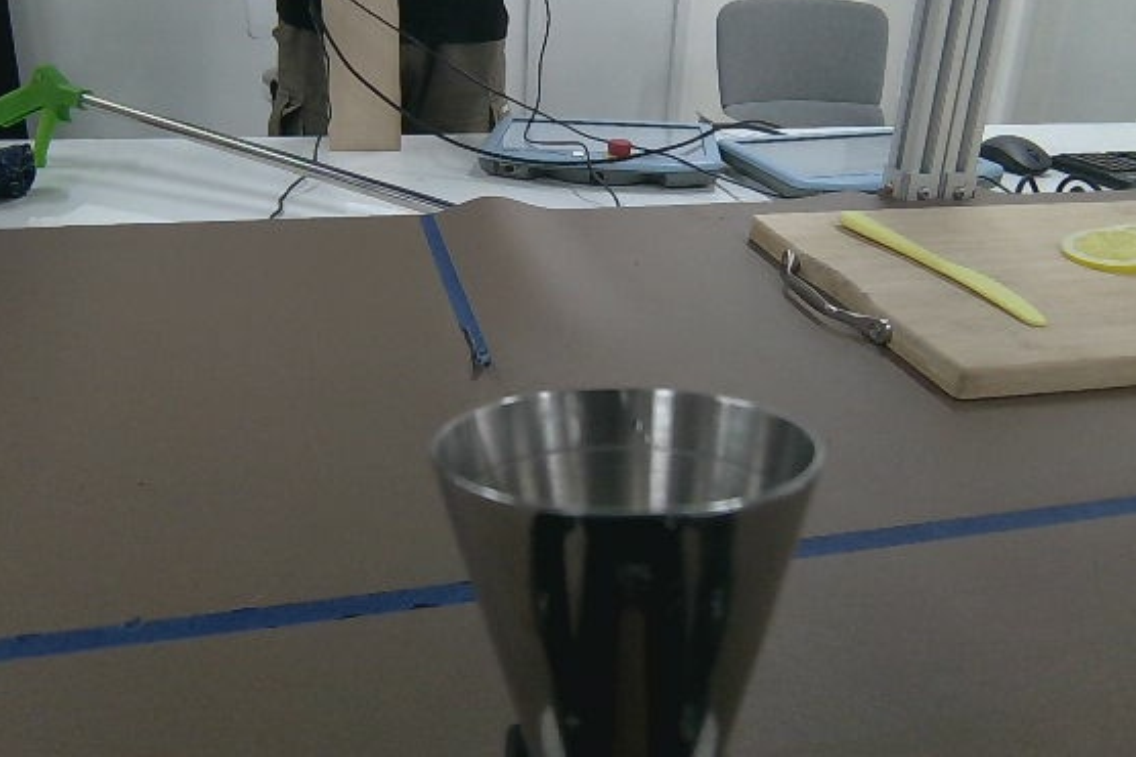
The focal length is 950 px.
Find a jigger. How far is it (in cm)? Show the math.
Pixel: (625, 563)
Edges: (469, 572), (784, 572)
Apparent span = 784 − 469 = 315 px
Real span ≈ 6.0 cm
Depth = focal length × real span / apparent span = 950 × 6.0 / 315 = 18.1 cm
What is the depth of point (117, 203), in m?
1.011
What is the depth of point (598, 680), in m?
0.171
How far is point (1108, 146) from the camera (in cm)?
146.9
